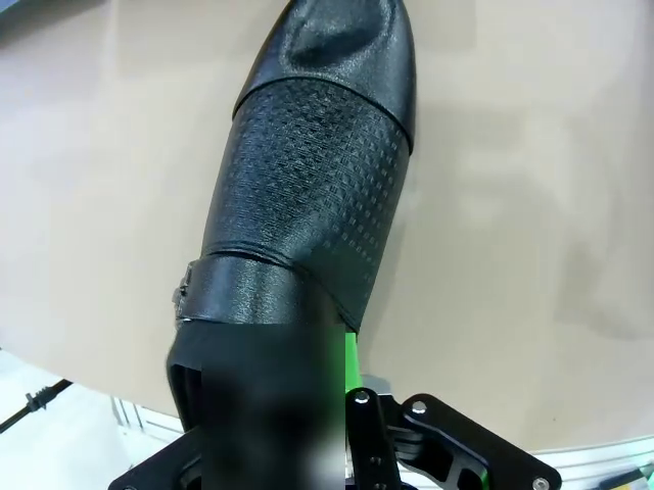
Distance (the spot at pixel [310, 402], the shoe at [318, 174]) ... 0.078 m
lens-to-spot at pixel [310, 402] distance ... 0.096 m
the spot at pixel [509, 34] to the spot at pixel [276, 65] dist ... 0.117 m
closer: the spot at pixel [615, 216] or the shoe at [318, 174] ... the shoe at [318, 174]
direct distance the spot at pixel [371, 70]–the spot at pixel [356, 262] ... 0.076 m
